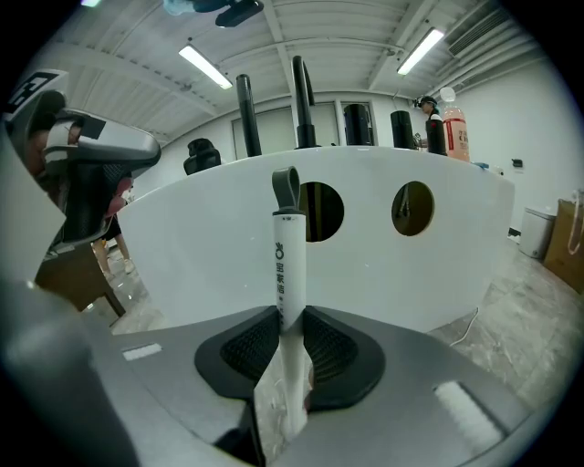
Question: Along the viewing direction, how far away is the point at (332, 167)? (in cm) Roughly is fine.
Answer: The camera is 19 centimeters from the point at (332, 167).

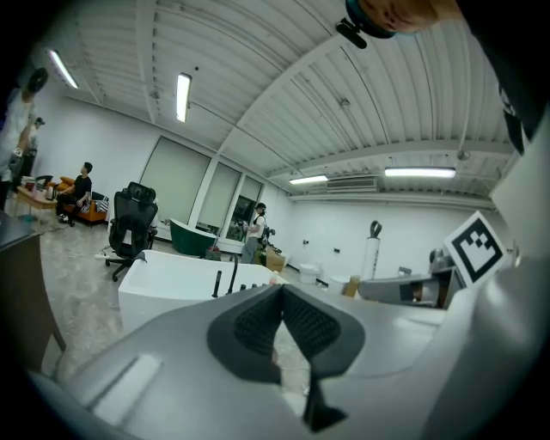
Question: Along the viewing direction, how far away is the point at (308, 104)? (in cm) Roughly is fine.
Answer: The camera is 138 centimeters from the point at (308, 104).

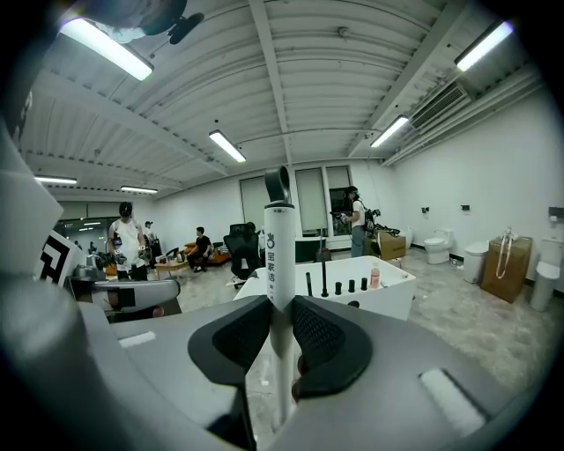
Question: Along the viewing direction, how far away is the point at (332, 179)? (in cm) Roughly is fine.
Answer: The camera is 361 centimeters from the point at (332, 179).

